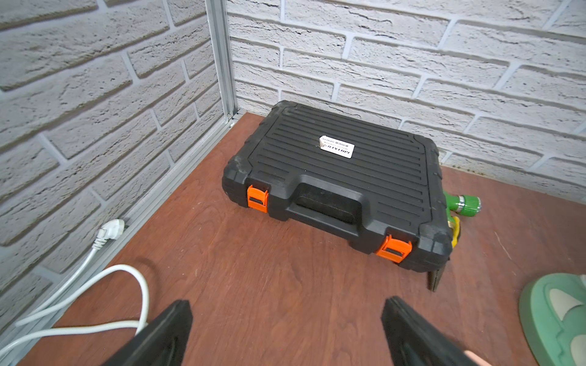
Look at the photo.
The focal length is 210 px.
Measure the black toolcase near x=371, y=197 to the green hose fitting near x=464, y=205, straight line. Measure in centimetres.
roughly 21.9 cm
Estimate how far from the lens the black toolcase near x=371, y=197 is. Measure in centimetres.
roughly 32.3 cm
what depth is the green hose fitting near x=464, y=205 at
Measure in centimetres.
roughly 39.1 cm
